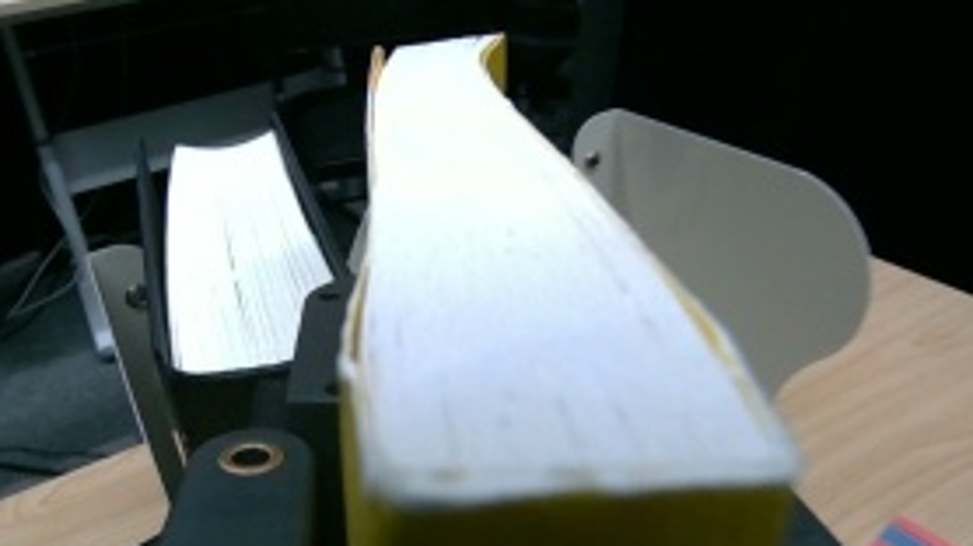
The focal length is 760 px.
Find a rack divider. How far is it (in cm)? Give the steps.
Location: (726, 239)
Edges: (661, 124), (846, 344)
Span in pixels = √((846 - 661)² + (344 - 124)²) = 287 px
Real span ≈ 11.7 cm
Distance from the camera = focal length × real span / span in pixels = 760 × 11.7 / 287 = 31.0 cm
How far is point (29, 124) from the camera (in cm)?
167.0
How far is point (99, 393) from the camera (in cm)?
156.5
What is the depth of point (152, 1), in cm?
183.5
